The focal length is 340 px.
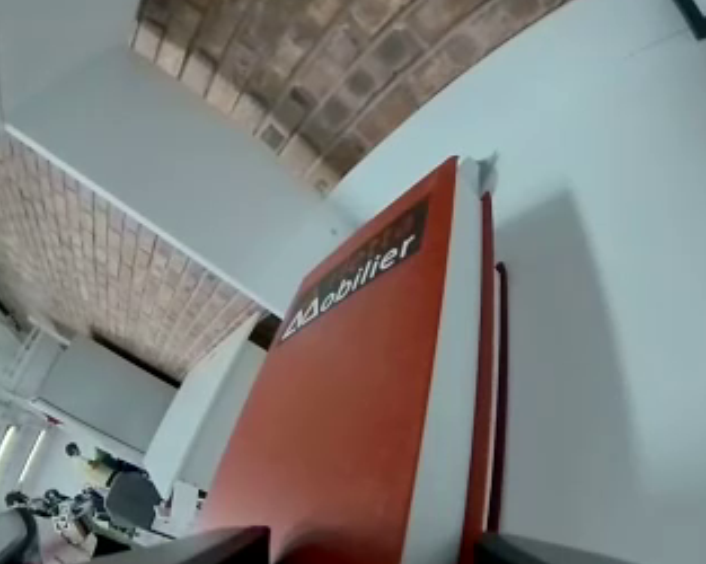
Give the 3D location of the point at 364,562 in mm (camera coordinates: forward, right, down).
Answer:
(69, 2, 71)

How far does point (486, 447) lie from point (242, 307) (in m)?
1.140

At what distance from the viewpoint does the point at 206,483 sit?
0.782 metres

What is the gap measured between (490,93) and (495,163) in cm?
10.9

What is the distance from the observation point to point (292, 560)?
0.083 m

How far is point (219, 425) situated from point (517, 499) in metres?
0.927

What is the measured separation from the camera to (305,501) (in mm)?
96

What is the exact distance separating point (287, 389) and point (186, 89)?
0.570m

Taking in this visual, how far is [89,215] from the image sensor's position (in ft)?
3.334

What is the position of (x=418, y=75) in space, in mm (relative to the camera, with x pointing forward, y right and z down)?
(484, 90, -304)

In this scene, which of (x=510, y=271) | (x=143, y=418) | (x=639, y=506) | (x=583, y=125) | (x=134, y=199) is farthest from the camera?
(x=143, y=418)

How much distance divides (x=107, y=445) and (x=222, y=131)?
228.8 centimetres

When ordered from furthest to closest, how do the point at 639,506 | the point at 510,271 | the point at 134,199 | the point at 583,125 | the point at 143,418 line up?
the point at 143,418, the point at 134,199, the point at 583,125, the point at 510,271, the point at 639,506

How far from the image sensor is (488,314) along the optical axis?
0.411ft

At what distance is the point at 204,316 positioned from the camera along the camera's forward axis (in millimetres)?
1307

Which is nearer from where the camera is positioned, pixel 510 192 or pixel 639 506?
pixel 639 506

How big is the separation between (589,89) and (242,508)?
1.510ft

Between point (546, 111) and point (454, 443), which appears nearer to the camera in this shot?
point (454, 443)

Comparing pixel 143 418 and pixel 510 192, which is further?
pixel 143 418

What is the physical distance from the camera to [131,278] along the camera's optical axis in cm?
125.6

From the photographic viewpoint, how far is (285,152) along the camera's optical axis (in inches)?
25.78

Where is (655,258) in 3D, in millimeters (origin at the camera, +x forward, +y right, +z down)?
(144, 153, -21)

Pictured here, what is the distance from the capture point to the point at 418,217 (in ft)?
0.514
